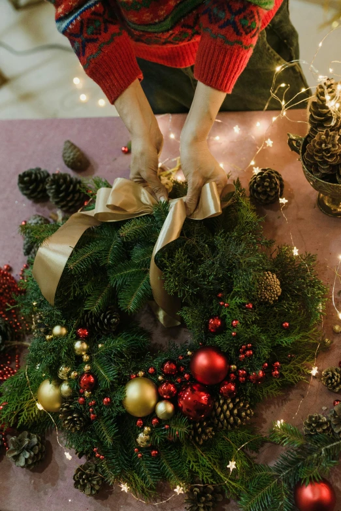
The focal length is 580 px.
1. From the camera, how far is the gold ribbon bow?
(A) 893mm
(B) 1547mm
(A)
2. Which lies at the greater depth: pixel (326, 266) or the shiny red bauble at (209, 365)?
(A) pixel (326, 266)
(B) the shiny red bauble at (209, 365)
(A)
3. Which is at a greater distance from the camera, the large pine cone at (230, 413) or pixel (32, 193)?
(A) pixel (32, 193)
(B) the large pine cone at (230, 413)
(A)
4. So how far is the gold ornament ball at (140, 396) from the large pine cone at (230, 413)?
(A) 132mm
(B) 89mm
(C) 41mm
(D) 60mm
(A)
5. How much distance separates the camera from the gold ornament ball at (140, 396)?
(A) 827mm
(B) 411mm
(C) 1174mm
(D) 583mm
(A)
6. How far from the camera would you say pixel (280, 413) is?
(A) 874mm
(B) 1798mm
(A)
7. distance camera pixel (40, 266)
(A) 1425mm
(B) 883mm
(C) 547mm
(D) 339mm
(B)
